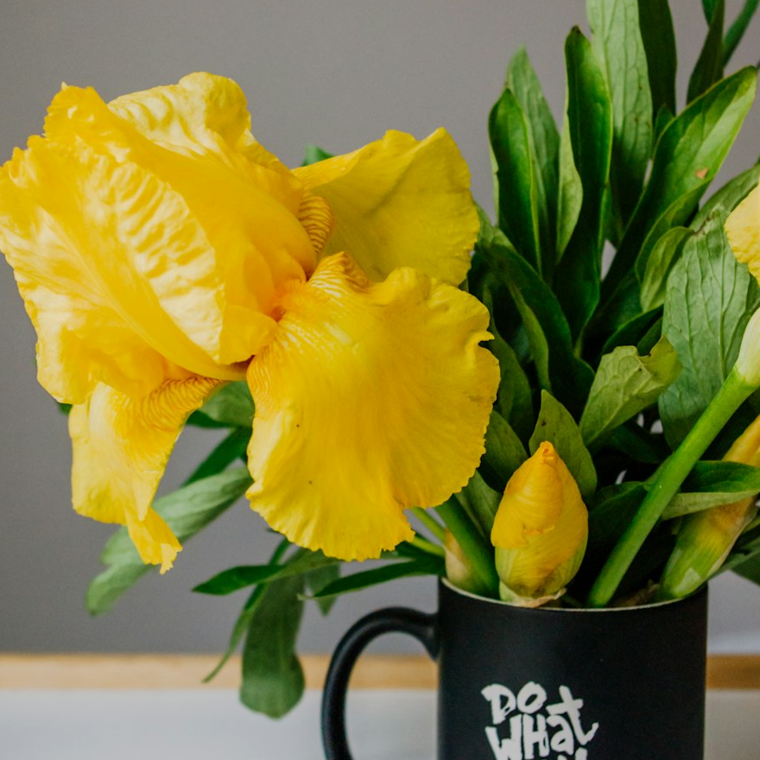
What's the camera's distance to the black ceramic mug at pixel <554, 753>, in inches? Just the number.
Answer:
21.2
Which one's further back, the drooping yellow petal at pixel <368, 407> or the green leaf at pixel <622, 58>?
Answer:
green leaf
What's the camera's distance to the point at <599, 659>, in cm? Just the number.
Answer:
53.4
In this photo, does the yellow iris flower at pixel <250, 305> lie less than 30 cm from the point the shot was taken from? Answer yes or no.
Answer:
No
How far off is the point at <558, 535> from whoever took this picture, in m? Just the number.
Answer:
0.512
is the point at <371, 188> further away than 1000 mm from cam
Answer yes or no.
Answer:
No
